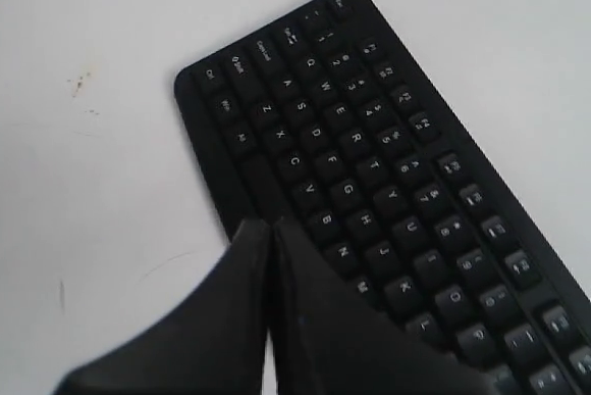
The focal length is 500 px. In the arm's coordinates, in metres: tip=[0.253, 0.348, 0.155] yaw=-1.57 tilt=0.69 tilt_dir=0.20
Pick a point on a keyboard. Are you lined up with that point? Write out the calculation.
Keyboard: pixel (316, 120)
Where the gripper would land if lowered vertically: (309, 297)
Gap right in the image ≈ 0.007 m
Gap up in the image ≈ 0.100 m
Image right, in the arm's axes = (cos(yaw), sin(yaw)) = (cos(-1.57), sin(-1.57)) = (0.001, -1.000)
Image up, in the arm's axes = (-sin(yaw), cos(yaw)) = (1.000, 0.001)
Move = gap right * image right + gap up * image up = 0.007 * (0.001, -1.000) + 0.100 * (1.000, 0.001) = (0.100, -0.007) m
New position = tip + move = (0.253, 0.348) + (0.100, -0.007) = (0.353, 0.341) m
Length of the move = sqrt(0.100^2 + (-0.007)^2) = 0.100 m
Lined up (within 0.02 m)? 0.100 >= 0.02, so no
